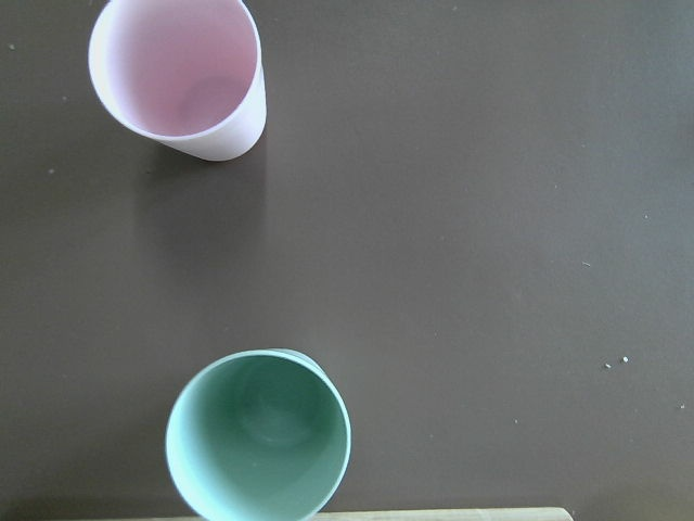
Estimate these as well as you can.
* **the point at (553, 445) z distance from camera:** 29 cm
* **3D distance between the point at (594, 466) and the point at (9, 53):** 43 cm
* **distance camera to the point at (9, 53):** 30 cm
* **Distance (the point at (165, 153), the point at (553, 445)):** 29 cm
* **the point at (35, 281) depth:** 30 cm
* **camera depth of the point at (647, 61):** 31 cm
